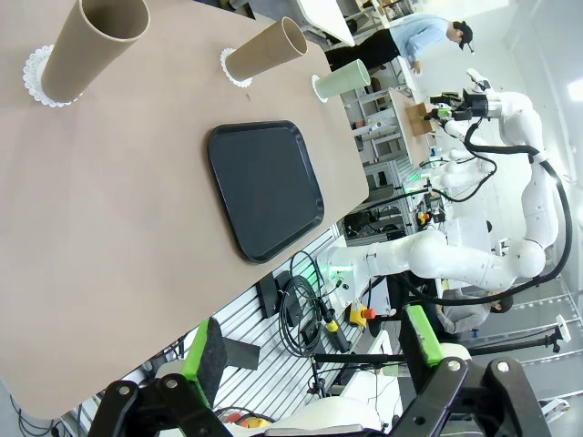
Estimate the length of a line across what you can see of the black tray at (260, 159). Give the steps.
Real span ~ 26.6 cm
Opposite edges: (247, 124), (287, 246)
Span in the image = sqrt((287 - 247)**2 + (246 - 124)**2) = 128 px
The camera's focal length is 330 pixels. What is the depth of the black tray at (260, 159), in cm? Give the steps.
Depth = focal length * real span / span in the image = 330 * 26.6 / 128 = 68.6 cm
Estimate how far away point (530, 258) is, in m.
0.758
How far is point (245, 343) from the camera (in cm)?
72.8
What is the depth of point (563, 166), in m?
3.200
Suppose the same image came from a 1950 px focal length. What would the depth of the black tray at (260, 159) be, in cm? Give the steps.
Depth = focal length * real span / span in the image = 1950 * 26.6 / 128 = 405.2 cm
